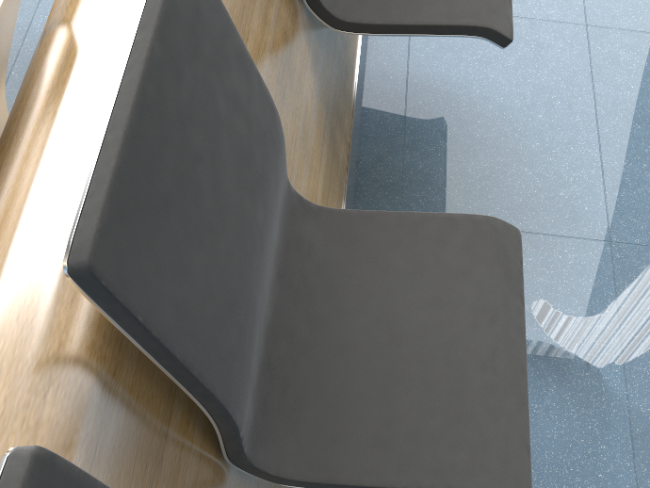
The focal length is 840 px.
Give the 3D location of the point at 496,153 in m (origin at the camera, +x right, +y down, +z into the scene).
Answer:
(0.42, -0.22, 2.06)

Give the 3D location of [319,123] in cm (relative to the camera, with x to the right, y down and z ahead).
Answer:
(-1, -25, 175)

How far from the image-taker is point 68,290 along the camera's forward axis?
0.87 metres

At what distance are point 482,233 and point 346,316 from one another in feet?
0.92

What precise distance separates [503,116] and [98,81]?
133cm

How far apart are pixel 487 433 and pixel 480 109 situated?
1.14 metres

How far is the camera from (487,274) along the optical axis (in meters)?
1.36

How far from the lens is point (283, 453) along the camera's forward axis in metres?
1.19

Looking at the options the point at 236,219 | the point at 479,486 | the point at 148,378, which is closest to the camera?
the point at 148,378

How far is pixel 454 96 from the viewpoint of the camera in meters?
2.16

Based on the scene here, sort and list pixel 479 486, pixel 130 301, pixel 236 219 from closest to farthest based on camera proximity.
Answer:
pixel 130 301 → pixel 236 219 → pixel 479 486

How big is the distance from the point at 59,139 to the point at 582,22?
1793 mm

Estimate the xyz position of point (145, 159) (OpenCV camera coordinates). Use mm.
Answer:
(-185, -87, 872)

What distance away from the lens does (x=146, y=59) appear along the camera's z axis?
904 mm

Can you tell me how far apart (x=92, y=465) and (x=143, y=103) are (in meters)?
0.38

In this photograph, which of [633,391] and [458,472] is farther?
[633,391]

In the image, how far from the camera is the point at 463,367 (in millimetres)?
1262

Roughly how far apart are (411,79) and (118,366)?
1.47m

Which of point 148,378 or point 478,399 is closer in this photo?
point 148,378

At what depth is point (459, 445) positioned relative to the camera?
1191 mm

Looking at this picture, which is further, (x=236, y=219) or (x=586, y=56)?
(x=586, y=56)

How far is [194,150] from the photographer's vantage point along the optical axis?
3.22 feet

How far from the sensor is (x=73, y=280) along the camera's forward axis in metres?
0.77
